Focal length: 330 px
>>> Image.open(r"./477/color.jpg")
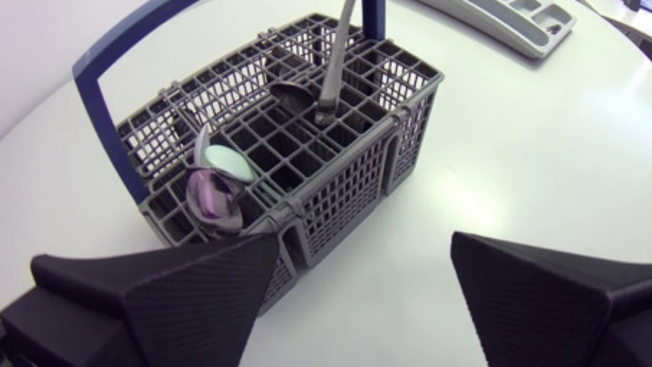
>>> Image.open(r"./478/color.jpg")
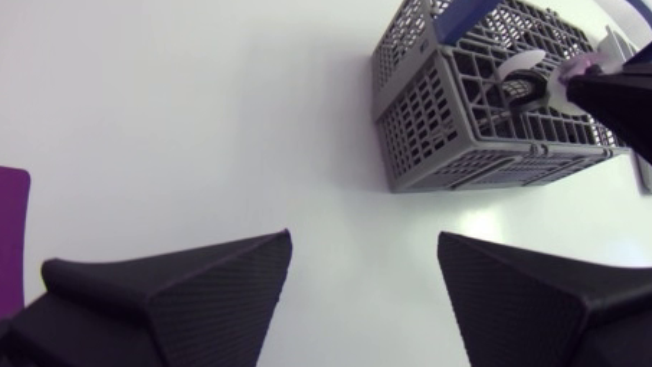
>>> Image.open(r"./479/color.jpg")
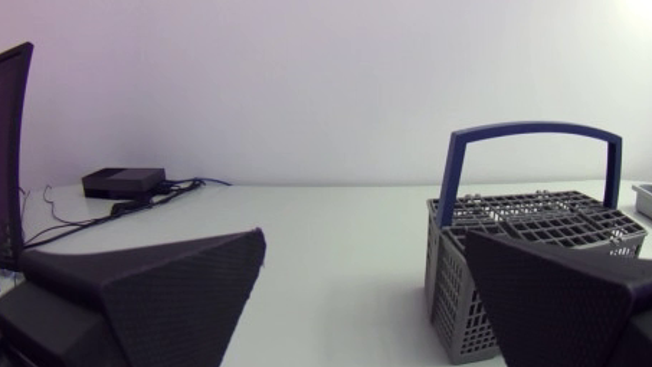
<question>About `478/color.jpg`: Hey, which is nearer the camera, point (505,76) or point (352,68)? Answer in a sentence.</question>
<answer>Depth-wise, of point (505,76) and point (352,68), the nearer is point (505,76).</answer>
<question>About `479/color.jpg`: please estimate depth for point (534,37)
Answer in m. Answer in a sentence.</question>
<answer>From the lens, point (534,37) is about 0.652 meters away.</answer>
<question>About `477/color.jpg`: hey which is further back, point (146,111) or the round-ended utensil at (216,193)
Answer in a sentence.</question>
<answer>As for point (146,111) and the round-ended utensil at (216,193), the farther away is point (146,111).</answer>
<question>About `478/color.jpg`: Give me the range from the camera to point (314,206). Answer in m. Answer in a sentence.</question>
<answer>Seen from the camera, point (314,206) lies at a depth of 0.253 meters.</answer>
